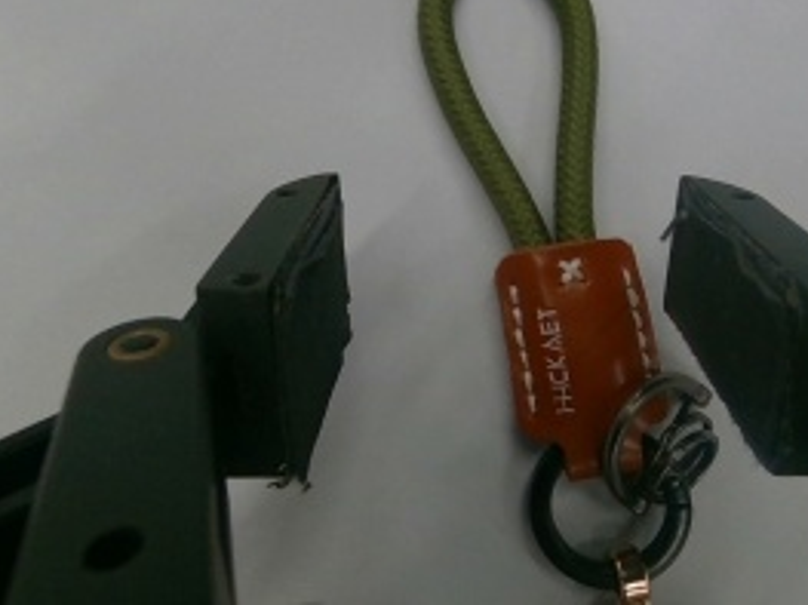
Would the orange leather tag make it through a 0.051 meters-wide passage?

Yes.

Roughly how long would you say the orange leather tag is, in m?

0.039 meters.

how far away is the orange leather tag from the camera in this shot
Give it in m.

0.112 meters.

